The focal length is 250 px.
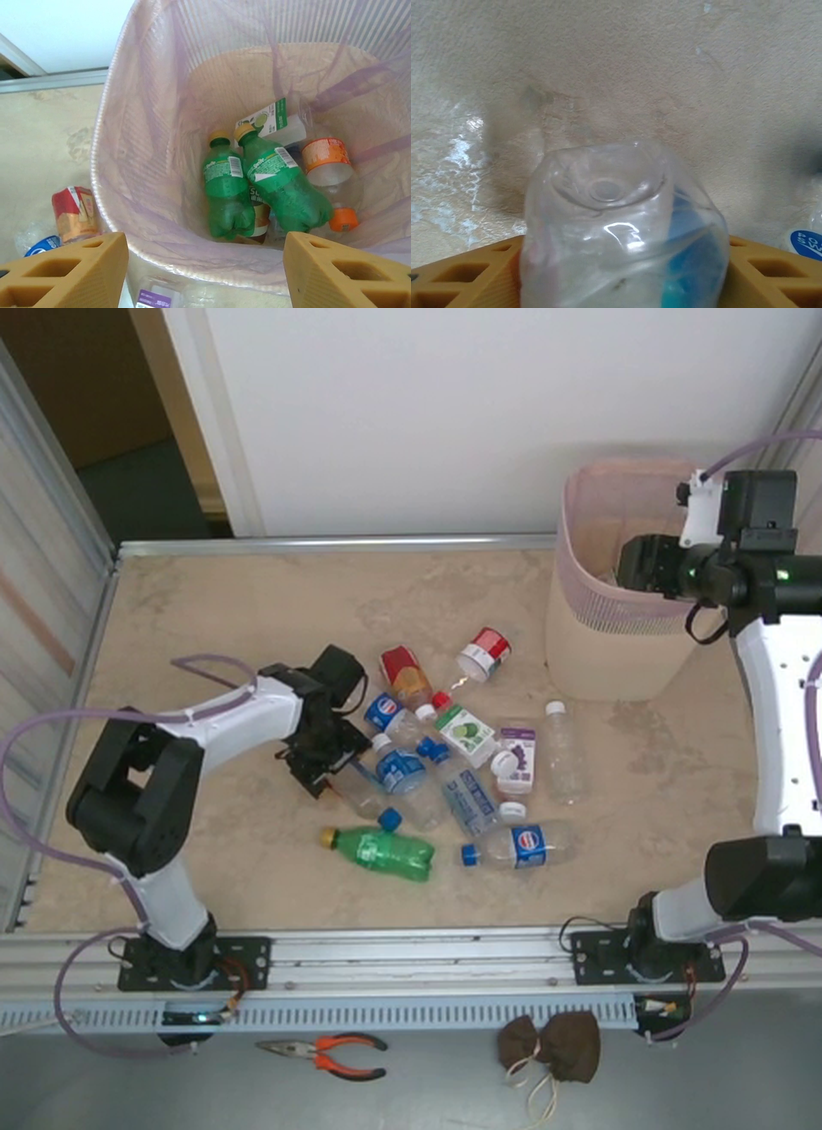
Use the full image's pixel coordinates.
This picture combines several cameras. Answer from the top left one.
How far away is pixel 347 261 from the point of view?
0.232 feet

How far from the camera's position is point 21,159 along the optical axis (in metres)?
0.564

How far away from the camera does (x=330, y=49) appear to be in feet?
0.918

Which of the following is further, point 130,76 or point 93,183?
point 130,76

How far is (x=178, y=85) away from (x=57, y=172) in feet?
1.321

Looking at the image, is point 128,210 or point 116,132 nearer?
point 128,210

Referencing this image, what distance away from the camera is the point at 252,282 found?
4.59 inches

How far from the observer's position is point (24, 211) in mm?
512

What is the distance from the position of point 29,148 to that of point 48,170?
8.8 cm

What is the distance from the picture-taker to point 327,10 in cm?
24.1

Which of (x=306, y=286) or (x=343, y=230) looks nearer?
(x=306, y=286)

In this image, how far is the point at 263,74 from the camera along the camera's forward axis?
33.3cm

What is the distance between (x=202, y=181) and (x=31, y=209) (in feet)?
1.271

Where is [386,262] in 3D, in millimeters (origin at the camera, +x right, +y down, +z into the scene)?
(50, 30, 68)

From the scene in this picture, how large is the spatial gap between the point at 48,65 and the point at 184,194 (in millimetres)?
674

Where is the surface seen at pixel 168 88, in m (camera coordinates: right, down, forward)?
(-0.035, -0.063, 0.250)

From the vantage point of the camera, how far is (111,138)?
176 millimetres
